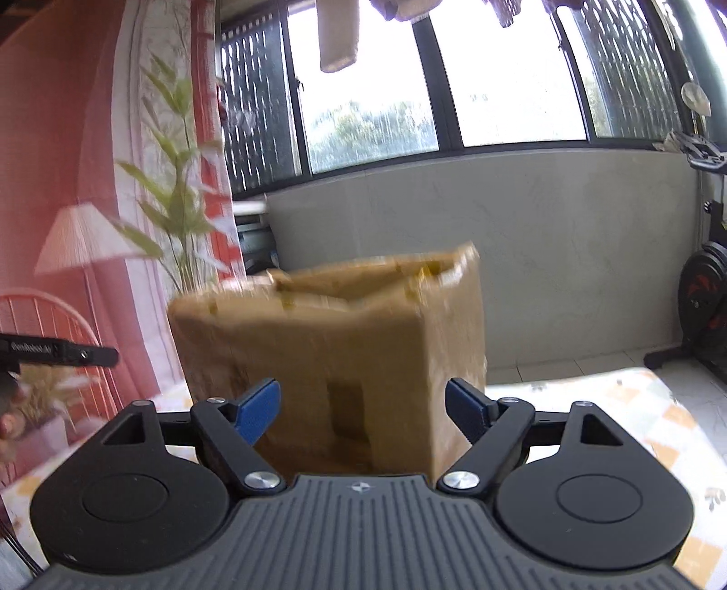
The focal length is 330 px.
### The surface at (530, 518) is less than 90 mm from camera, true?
yes

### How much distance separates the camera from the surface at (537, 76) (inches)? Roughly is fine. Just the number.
49

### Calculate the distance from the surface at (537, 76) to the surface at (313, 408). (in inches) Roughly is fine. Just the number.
71

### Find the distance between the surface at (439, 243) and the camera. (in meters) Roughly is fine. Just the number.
1.46

